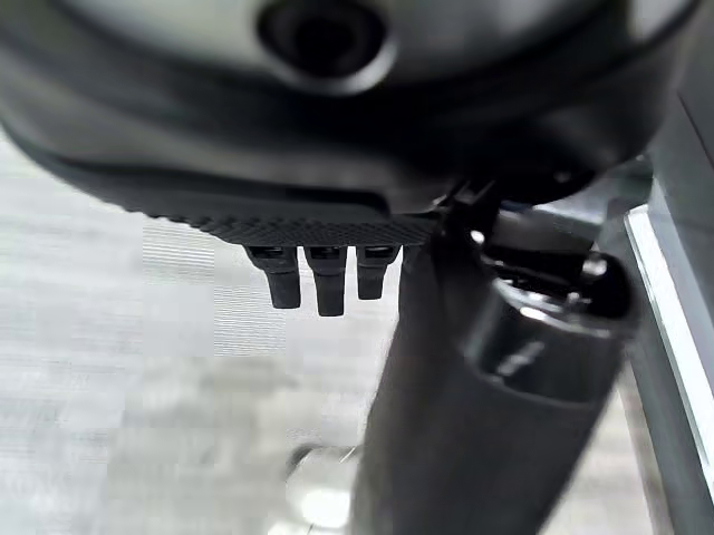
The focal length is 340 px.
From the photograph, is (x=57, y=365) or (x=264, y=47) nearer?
(x=264, y=47)

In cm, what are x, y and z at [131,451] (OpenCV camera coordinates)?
(-37.1, 26.2, 51.5)

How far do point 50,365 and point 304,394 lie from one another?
1.288 feet

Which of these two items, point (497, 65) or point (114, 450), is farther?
point (114, 450)

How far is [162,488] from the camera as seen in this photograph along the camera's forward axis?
1.680 feet

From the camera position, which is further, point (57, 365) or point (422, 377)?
point (57, 365)

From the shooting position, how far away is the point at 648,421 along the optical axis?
2.182ft

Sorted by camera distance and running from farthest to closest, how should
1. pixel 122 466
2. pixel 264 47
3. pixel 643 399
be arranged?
pixel 643 399, pixel 122 466, pixel 264 47

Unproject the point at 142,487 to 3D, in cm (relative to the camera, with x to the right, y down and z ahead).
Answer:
(-34.8, 31.2, 50.7)

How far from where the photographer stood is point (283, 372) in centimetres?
59.9

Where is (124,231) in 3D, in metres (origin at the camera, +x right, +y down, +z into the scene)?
(-0.445, -0.088, 0.603)

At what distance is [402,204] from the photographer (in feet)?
0.227

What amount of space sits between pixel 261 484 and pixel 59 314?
1.397 feet

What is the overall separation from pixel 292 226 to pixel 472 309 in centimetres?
4.6

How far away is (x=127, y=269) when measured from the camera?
58.7cm

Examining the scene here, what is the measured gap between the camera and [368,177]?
6.2 cm

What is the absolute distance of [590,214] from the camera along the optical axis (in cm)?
6.5

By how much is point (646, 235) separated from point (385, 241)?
831 mm

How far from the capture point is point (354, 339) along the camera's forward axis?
2.119 ft

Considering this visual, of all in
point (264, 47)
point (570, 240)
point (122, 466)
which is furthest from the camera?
point (122, 466)

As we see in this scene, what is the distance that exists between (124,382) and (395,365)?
0.616 m

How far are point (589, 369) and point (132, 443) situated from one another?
0.657 metres

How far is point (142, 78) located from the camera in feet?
0.151
